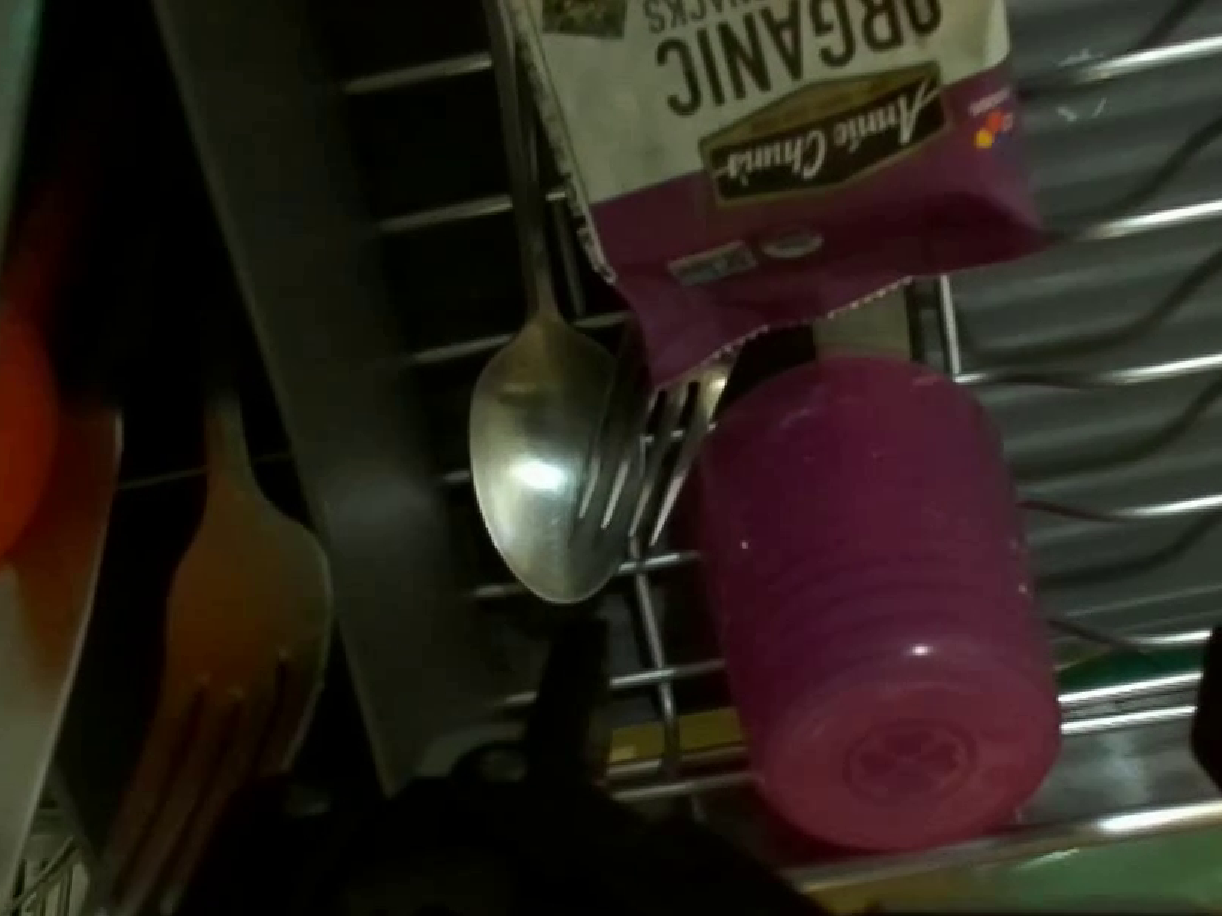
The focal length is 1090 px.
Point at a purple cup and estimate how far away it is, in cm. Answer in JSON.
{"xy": [881, 597], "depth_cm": 19.1}
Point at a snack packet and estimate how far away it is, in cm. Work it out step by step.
Position in the image: (806, 164)
Opposite edges: (573, 196), (1008, 52)
Size in the image = sqrt((1008 - 573)^2 + (196 - 52)^2) = 458 px
Physical size ≈ 8.2 cm
Depth = focal length * physical size / size in the image = 1090 * 8.2 / 458 = 19.5 cm
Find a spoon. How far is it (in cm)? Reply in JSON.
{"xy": [540, 463], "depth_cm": 25.5}
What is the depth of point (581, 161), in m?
0.205
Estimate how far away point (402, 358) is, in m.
0.254
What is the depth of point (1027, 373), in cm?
27.9
